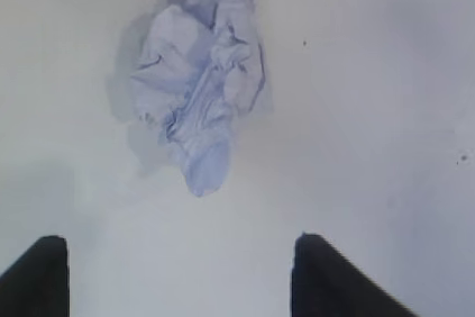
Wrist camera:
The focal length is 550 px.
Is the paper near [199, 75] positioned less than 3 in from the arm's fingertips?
no
